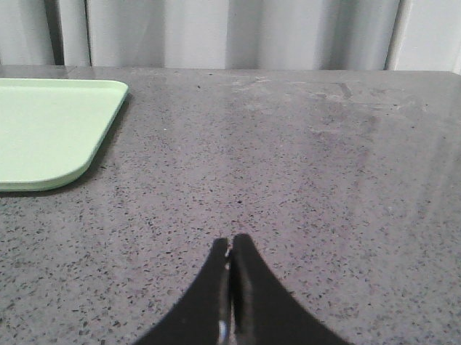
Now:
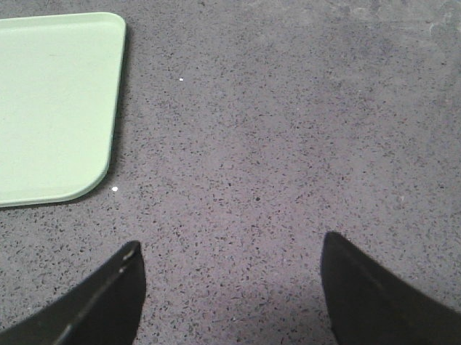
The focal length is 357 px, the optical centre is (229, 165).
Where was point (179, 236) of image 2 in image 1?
[151, 225]
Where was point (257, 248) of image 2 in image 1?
hidden
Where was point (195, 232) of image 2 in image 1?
[170, 223]
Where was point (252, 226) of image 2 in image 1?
[233, 221]
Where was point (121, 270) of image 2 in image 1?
on the gripper
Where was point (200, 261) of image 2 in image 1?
[171, 246]
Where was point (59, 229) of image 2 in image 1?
[19, 214]
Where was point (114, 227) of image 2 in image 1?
[80, 216]
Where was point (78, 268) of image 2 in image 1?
[29, 246]
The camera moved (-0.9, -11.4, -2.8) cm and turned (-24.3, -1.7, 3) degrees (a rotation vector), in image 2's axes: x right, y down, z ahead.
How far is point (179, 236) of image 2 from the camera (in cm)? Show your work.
Same point in image 1: (151, 225)
Lens distortion: small
Corrected for the turn = (151, 225) rotated by (24.3, 1.7, -3) degrees = (160, 75)
Parallax in y = 75 − 236 = -161 px
Pixels from centre = 75 − 165 = -90 px
Depth = (focal length × move down − pixels from centre × move ahead) ÷ parallax = (357 × (-11.4) − (-90) × (-2.8)) ÷ (-161) = (-4069.8 − 252) ÷ (-161) = -4321.8 ÷ (-161) = 26.8 cm
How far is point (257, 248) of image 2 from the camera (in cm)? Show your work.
Same point in image 1: hidden, so can't triangulate
Depth by eye ≈ 26.3 cm
